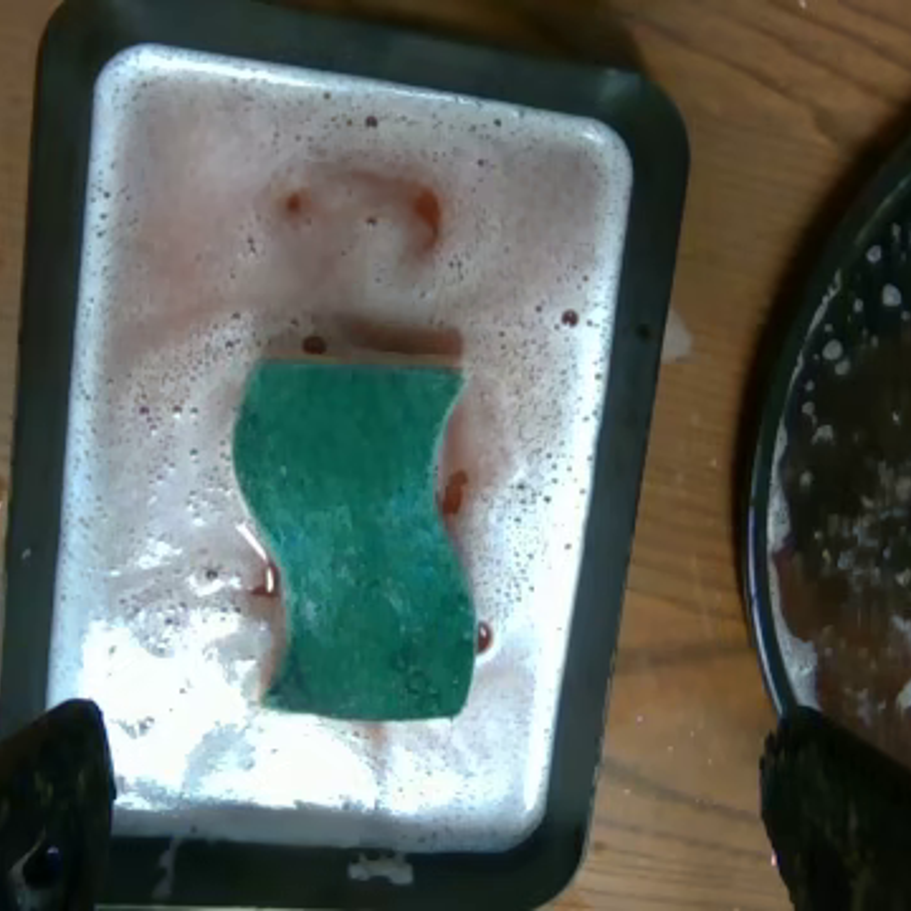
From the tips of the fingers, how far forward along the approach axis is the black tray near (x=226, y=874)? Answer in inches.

4.4

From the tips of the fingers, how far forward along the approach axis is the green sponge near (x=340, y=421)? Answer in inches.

6.3

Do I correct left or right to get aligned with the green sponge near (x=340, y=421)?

left

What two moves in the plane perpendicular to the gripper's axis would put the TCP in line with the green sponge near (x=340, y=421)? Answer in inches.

1.2 to the left and 1.1 down

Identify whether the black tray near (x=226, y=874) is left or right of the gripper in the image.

left

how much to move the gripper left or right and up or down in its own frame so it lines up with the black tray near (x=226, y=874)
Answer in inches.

2.8 to the left and 6.8 down

